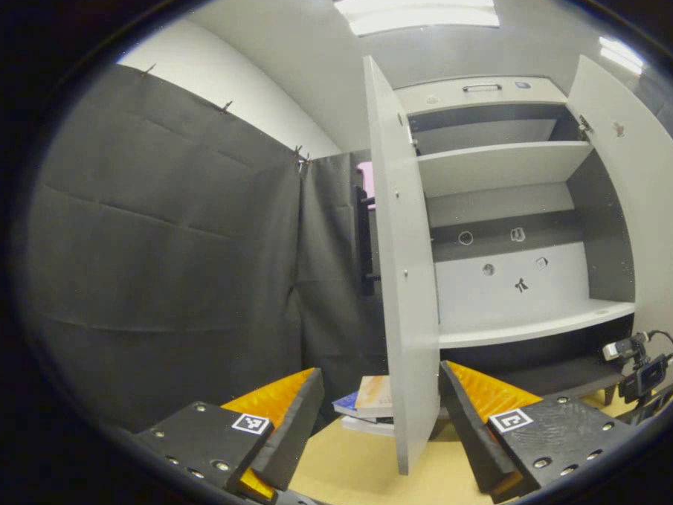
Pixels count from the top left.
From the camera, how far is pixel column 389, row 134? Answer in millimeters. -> 318 mm from the camera.
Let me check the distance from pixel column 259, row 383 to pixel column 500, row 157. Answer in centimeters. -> Roughly 129.2 cm.
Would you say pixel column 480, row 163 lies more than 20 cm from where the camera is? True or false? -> true
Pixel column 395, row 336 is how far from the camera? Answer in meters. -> Its depth is about 0.224 m.
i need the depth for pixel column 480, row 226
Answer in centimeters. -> About 62.3 cm from the camera.
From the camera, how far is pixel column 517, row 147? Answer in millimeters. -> Pixel column 517, row 147 sits about 380 mm away.
